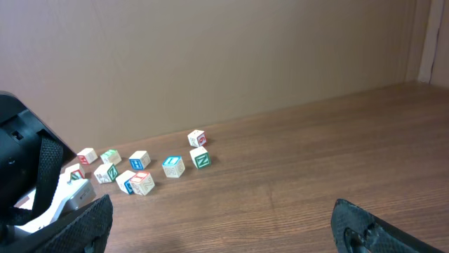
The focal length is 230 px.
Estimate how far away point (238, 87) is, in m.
0.61
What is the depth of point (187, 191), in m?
0.40
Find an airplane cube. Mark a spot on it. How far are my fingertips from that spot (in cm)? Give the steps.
Where the fingertips would meet: at (221, 209), depth ≈ 9.5 cm
Airplane cube: at (173, 167), depth ≈ 43.5 cm
Forward = object depth − fingertip depth = 43.5 − 9.5 = 34.0 cm
Right of the fingertips ≈ -9.3 cm
Down from the fingertips ≈ 4.5 cm
Total distance = √(forward² + right² + down²) = √(34.0² + (-9.3)² + 4.5²) = 35.5 cm
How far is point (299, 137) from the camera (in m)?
0.48
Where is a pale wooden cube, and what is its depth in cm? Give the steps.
Pixel: (142, 183)
Edge pixels: (133, 191), (150, 175)
Apparent span = √((150 − 133)² + (191 − 175)²) = 23 px
Physical span ≈ 4.3 cm
Distance = focal length × physical span ÷ apparent span = 230 × 4.3 ÷ 23 = 43.0 cm
